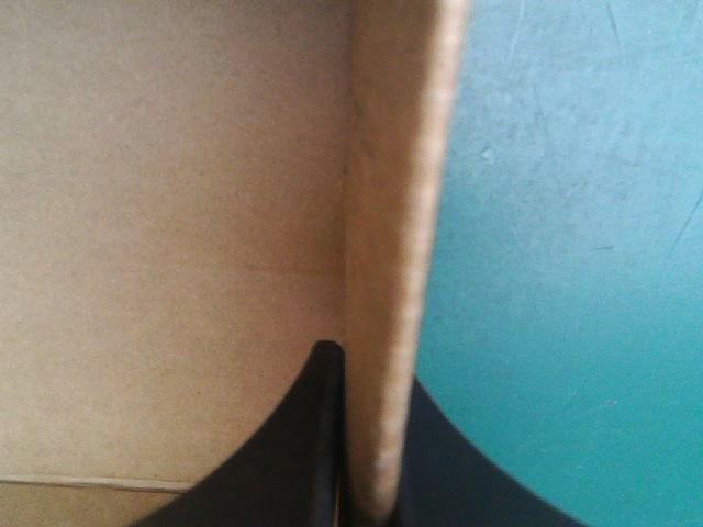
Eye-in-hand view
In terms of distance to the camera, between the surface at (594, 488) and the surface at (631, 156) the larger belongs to the surface at (594, 488).
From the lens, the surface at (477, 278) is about 165 mm away.
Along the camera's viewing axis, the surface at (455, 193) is 157 mm out.
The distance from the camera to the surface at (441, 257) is 163 mm.
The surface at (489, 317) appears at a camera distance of 169 mm.
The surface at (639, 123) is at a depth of 153 mm.
